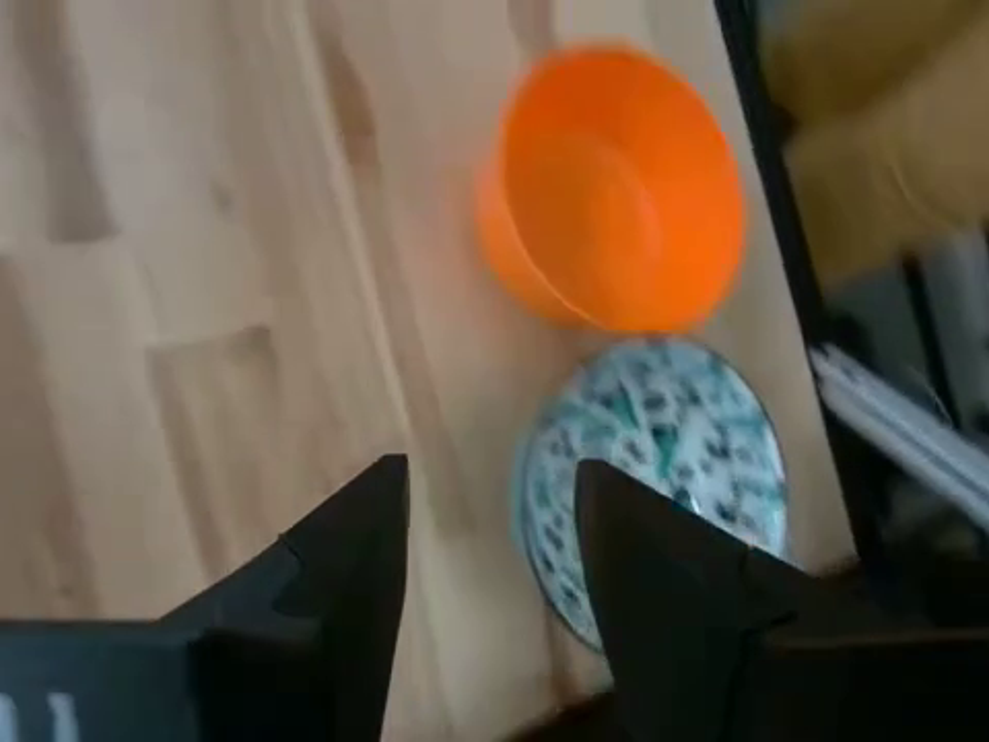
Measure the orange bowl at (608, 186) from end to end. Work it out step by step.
True span: about 12.1 cm
Edge pixels: (610, 48), (610, 330)
Span in pixels = 330 - 48 = 282 px
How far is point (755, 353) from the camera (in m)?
0.36
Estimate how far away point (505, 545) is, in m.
0.28
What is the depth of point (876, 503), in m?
0.34
